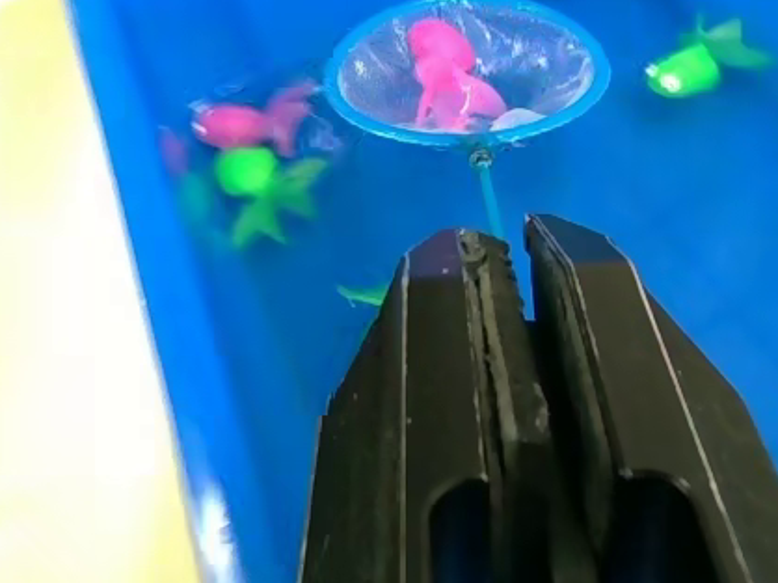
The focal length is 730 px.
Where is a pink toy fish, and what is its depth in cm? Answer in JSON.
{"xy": [222, 123], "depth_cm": 23.6}
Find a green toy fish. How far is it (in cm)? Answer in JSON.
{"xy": [689, 71], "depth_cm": 22.6}
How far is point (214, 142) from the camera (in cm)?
23.4
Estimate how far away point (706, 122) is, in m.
0.221
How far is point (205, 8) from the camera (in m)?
0.229
